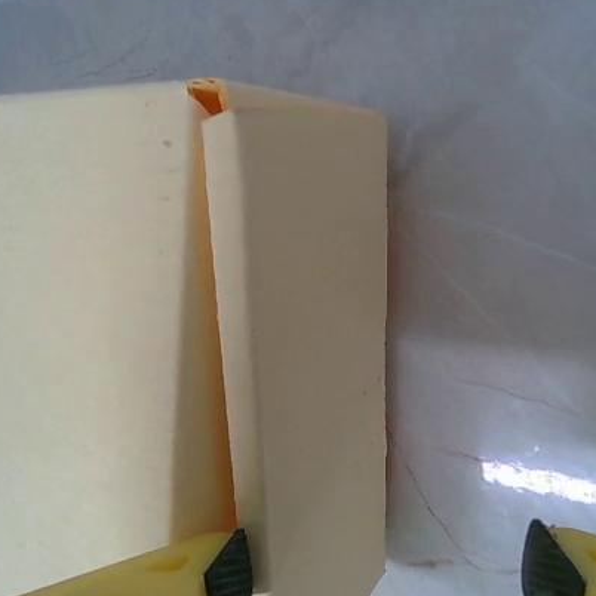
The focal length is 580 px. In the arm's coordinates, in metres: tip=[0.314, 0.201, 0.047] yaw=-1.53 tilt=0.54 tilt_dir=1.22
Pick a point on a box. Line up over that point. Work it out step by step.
Box: at (58, 323)
Spot straight below the gripper: (469, 463)
Gap right in the image ≈ -0.054 m
Gap up in the image ≈ 0.036 m
Image right, in the arm's axes = (cos(yaw), sin(yaw)) = (cos(-1.53), sin(-1.53)) = (0.041, -0.999)
Image up, in the arm's axes = (-sin(yaw), cos(yaw)) = (0.999, 0.041)
Move = gap right · image right + gap up · image up = -0.054 · (0.041, -0.999) + 0.036 · (0.999, 0.041) = (0.034, 0.055) m
New position = tip + move = (0.314, 0.201) + (0.034, 0.055) = (0.348, 0.256) m
Length of the move = √(0.034² + 0.055²) = 0.065 m
Lined up before moving (within 0.02 m)? 0.065 ≥ 0.02, so no
